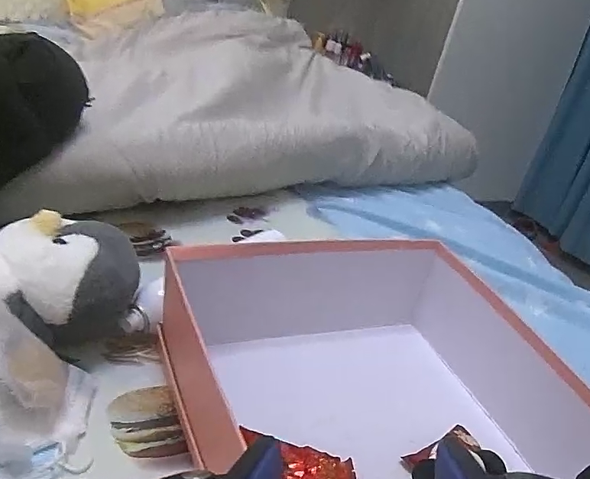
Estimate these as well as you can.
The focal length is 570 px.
depth check: the rectangular box seen at (552, 365) vs the spot at pixel (170, 218), which is farther
The spot at pixel (170, 218).

Say the depth of the fuzzy grey-and-white plush penguin seen at (2, 289).
455 millimetres.

From the camera, how far is the spot at pixel (119, 297)?
521 millimetres.

